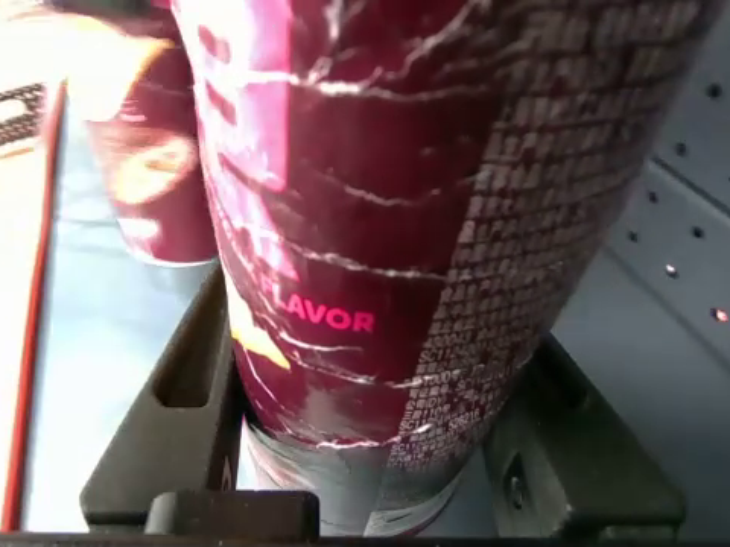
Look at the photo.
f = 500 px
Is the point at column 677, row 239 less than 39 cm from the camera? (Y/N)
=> Y.
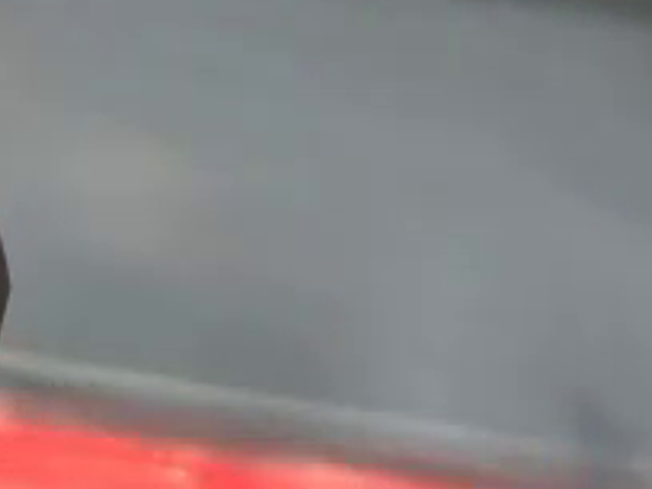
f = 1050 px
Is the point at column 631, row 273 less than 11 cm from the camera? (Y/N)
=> N.
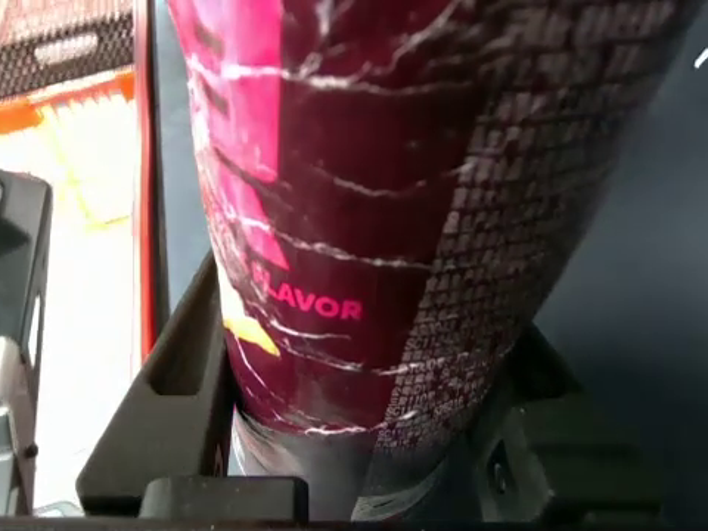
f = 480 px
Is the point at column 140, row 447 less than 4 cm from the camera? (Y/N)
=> N.
